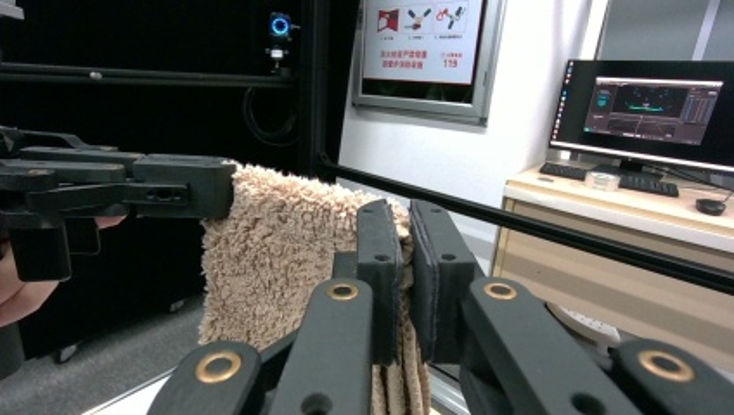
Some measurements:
How far back from the lens is the cloth? In inches, please.
6.5

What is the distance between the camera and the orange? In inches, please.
Not in the image

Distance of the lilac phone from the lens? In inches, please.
Lilac phone not visible

